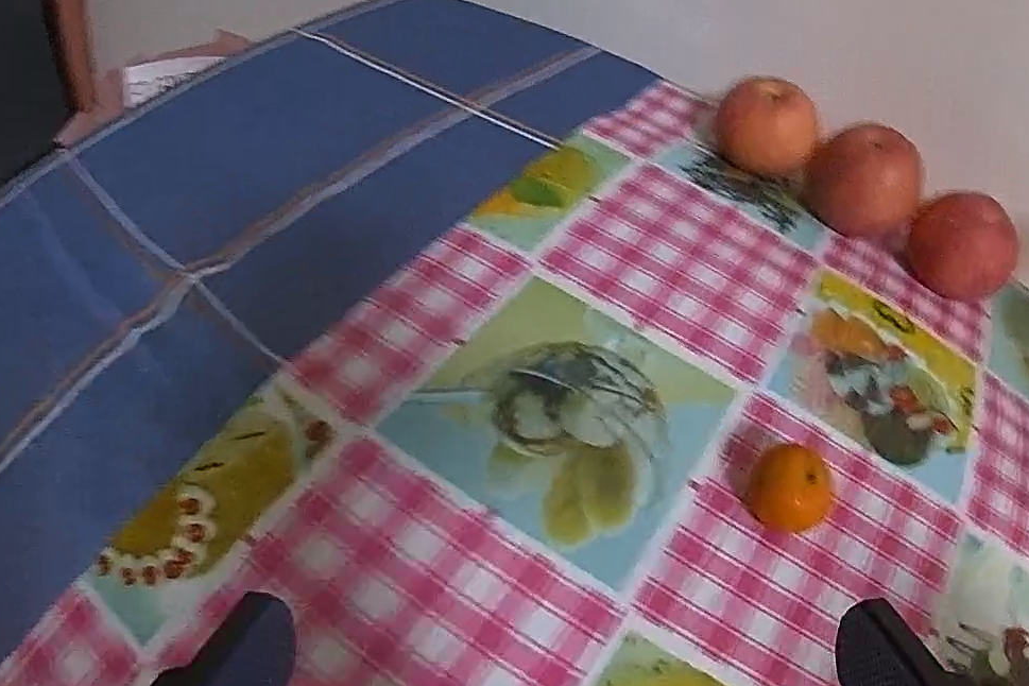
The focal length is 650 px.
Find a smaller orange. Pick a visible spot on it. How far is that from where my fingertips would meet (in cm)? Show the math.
Where the fingertips would meet: pixel (558, 576), depth ≈ 13.1 cm
Smaller orange: pixel (788, 495), depth ≈ 23.6 cm
Forward = object depth − fingertip depth = 23.6 − 13.1 = 10.5 cm
Right of the fingertips ≈ 8.7 cm
Down from the fingertips ≈ -0.1 cm
Distance = √(forward² + right² + down²) = √(10.5² + 8.7² + (-0.1)²) = 13.6 cm
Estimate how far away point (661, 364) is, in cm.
29.1
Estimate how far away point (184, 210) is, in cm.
30.5
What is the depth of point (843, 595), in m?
0.240
